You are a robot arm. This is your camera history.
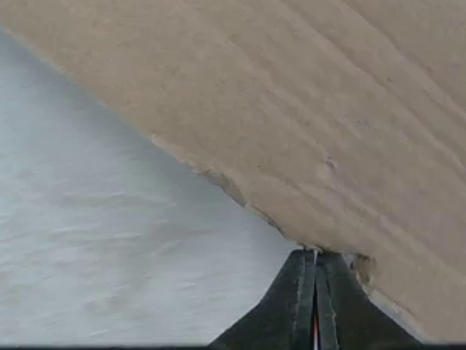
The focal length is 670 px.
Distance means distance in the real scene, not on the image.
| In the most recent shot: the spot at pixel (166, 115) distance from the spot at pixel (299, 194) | 39 mm |
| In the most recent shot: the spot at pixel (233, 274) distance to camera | 196 mm |
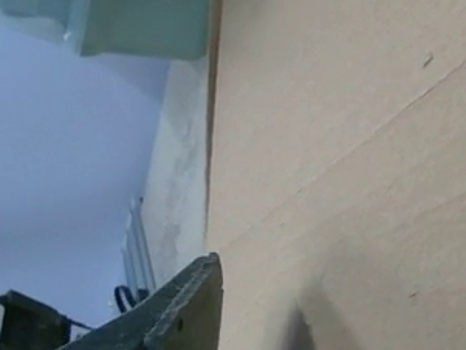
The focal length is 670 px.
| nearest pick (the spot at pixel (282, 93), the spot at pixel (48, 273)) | the spot at pixel (282, 93) |
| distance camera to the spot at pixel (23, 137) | 837 mm |
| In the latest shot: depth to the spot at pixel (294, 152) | 180 mm |
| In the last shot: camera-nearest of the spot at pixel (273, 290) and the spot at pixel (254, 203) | the spot at pixel (273, 290) |
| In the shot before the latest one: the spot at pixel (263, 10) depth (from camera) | 164 mm |
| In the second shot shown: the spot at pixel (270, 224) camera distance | 187 mm |
